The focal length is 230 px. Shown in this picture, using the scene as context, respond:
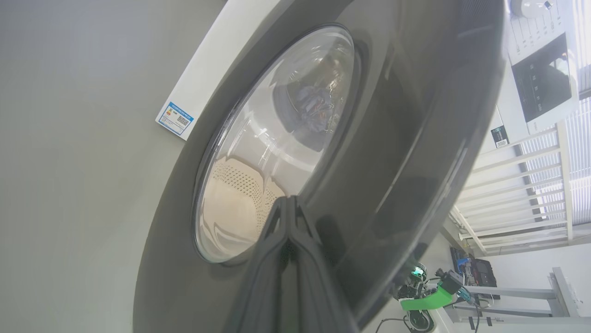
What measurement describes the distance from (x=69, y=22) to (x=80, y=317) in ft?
2.387

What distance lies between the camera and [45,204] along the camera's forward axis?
0.430 m

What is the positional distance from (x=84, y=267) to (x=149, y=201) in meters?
0.181

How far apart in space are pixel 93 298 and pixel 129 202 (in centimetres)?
20.4

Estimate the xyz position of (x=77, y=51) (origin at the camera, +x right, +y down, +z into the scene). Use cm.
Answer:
(-57.8, -29.5, 56.2)

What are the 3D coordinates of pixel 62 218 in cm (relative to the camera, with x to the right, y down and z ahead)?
(-48.0, 11.8, 44.0)

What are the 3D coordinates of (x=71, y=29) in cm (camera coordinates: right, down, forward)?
(-60.5, -35.8, 56.7)

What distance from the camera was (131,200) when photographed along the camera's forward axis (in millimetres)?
538

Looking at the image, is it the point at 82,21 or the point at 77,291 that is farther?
the point at 82,21

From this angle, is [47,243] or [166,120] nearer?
[47,243]

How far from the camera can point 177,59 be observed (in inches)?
29.70

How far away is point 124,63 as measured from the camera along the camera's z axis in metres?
0.639

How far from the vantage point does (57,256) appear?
16.25 inches

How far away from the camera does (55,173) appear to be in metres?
0.457

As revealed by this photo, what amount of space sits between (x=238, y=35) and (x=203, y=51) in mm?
84

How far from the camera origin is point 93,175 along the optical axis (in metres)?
0.502

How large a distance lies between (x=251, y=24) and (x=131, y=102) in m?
0.458

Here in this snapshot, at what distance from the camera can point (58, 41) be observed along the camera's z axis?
21.19 inches

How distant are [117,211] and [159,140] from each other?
21.5 centimetres

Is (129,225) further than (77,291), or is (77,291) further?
(129,225)

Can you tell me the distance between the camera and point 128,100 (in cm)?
61.2
